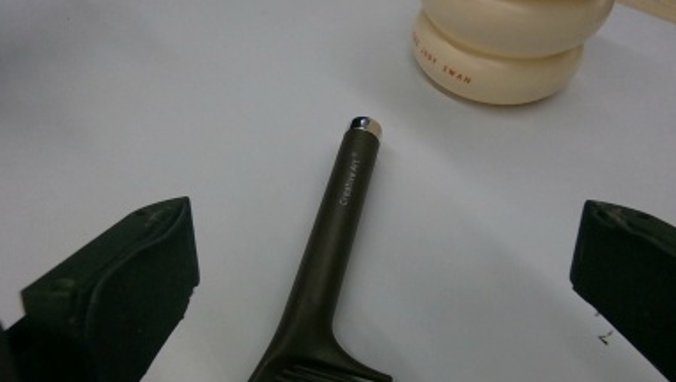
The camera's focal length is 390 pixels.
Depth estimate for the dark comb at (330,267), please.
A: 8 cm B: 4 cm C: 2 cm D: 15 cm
D: 15 cm

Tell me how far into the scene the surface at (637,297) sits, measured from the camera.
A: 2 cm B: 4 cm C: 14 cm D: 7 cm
D: 7 cm

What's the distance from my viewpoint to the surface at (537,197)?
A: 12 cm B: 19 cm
B: 19 cm

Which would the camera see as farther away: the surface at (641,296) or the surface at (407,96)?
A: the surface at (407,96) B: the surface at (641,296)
A: the surface at (407,96)

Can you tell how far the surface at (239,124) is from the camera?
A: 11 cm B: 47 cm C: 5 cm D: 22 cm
D: 22 cm

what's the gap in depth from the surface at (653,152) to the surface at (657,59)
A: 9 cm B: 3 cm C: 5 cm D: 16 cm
C: 5 cm

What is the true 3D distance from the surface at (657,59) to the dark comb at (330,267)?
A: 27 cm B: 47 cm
A: 27 cm

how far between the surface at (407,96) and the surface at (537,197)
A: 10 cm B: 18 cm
A: 10 cm

